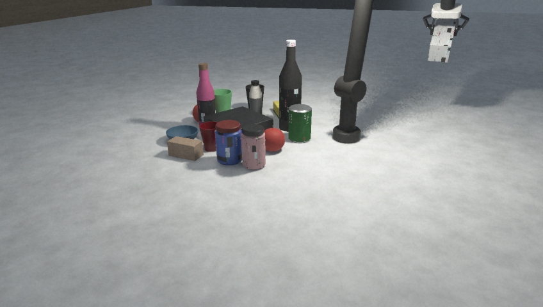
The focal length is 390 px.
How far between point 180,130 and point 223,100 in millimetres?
207

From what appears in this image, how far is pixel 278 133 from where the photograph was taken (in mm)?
1183

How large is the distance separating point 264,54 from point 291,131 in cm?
143.7

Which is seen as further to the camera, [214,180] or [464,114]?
[464,114]

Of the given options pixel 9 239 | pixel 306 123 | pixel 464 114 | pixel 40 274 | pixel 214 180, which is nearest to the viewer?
pixel 40 274

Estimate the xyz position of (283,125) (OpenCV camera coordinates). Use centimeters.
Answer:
(4.1, -9.6, 136.0)

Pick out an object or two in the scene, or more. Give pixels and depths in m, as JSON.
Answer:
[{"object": "jar", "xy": [253, 146], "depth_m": 1.068}, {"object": "box", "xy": [185, 148], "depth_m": 1.155}, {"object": "bottle", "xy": [289, 85], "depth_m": 1.291}]

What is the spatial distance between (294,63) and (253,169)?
15.83 inches

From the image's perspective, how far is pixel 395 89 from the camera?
1823 millimetres

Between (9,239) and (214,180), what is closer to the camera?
(9,239)

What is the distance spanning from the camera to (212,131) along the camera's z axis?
1179 mm

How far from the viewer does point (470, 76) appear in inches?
79.65

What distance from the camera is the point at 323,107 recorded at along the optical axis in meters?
1.598

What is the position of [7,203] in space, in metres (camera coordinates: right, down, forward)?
(-0.643, 0.121, 0.959)

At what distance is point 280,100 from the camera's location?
1.333 m

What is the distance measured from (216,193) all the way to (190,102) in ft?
2.534

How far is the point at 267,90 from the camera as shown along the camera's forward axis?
71.72 inches

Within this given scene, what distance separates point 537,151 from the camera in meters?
1.201
